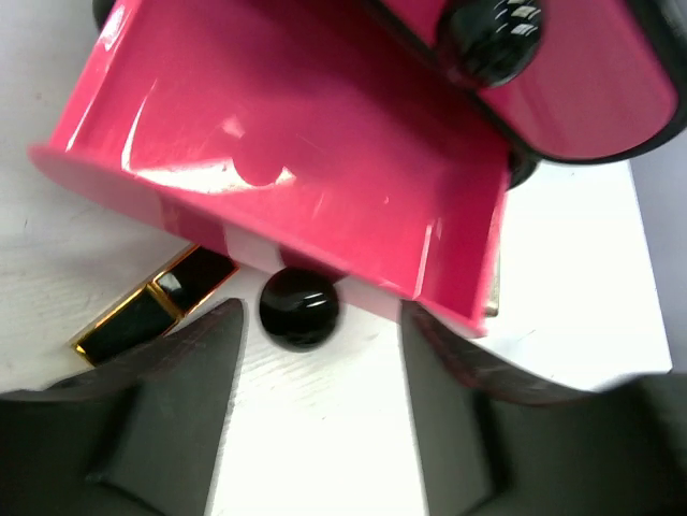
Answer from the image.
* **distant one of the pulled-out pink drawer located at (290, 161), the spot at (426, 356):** pulled-out pink drawer located at (290, 161)
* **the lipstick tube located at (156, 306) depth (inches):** 7
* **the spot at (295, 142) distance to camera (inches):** 7
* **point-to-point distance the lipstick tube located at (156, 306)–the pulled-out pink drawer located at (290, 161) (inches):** 3
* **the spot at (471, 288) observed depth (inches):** 7
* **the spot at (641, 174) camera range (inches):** 25
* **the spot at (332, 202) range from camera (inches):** 7
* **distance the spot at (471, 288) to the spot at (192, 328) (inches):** 5
